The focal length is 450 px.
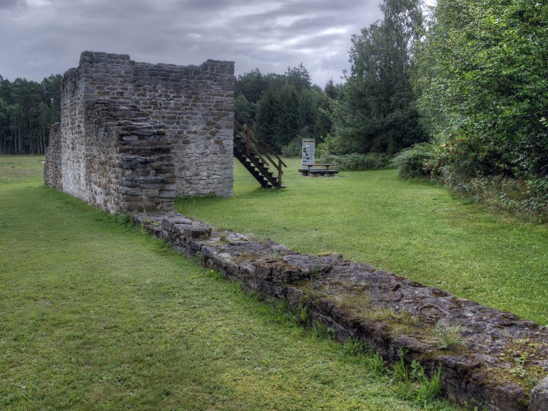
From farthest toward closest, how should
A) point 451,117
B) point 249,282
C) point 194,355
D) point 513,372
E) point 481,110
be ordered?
point 451,117 > point 481,110 > point 249,282 > point 194,355 > point 513,372

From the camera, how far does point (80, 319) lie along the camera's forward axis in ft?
15.1

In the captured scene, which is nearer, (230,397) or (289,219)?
(230,397)

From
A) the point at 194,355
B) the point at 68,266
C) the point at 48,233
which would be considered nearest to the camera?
the point at 194,355

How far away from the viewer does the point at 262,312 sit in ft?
15.6

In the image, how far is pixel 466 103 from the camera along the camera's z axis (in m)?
10.9

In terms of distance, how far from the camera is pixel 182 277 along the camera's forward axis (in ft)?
19.7

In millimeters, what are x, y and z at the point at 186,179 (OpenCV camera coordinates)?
(-2795, -817, 14343)

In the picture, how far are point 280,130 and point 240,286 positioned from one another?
5011cm

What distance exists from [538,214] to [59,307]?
30.6 ft

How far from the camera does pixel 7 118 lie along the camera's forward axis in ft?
200

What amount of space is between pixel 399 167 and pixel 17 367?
18.8 metres

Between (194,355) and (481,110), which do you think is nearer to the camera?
(194,355)

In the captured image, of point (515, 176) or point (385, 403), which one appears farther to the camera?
point (515, 176)

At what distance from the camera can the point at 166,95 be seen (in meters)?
13.9

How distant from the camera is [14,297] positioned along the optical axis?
5.20 m

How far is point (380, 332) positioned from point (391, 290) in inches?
37.2

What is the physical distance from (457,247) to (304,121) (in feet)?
156

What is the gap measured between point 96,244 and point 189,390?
17.3 ft

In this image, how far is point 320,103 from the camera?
183 ft

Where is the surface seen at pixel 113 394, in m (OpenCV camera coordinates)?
(-1.18, 1.38, 3.26)

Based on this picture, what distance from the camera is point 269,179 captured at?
16.9 m

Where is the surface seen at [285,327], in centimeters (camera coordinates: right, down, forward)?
(11, 119, 437)
